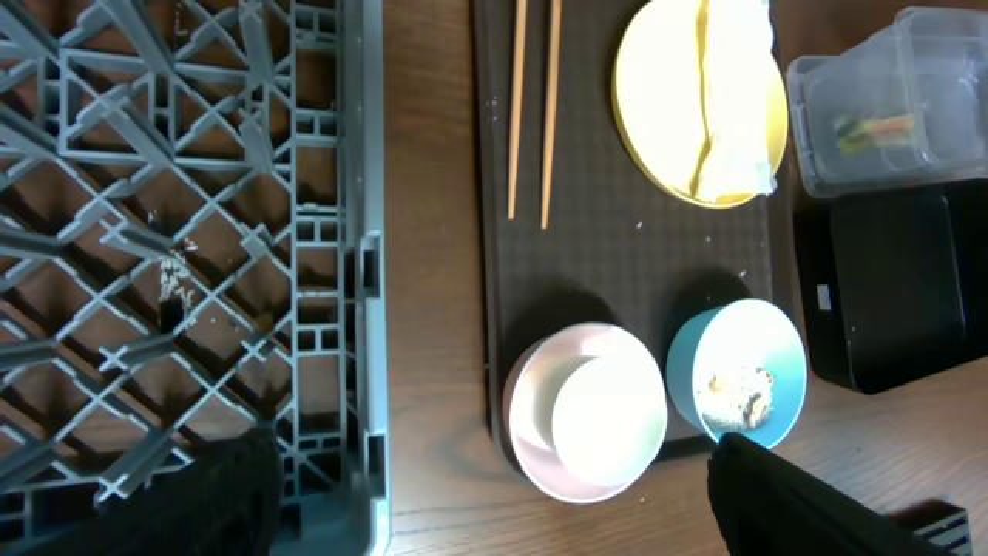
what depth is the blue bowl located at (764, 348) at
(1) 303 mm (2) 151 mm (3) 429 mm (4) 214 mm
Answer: (3) 429 mm
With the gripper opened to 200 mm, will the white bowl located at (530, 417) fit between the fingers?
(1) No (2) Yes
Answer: (2) Yes
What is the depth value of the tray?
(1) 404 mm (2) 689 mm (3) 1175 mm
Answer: (1) 404 mm
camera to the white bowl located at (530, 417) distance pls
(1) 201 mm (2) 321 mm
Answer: (2) 321 mm
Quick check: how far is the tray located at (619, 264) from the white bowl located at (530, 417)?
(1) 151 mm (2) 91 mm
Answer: (1) 151 mm
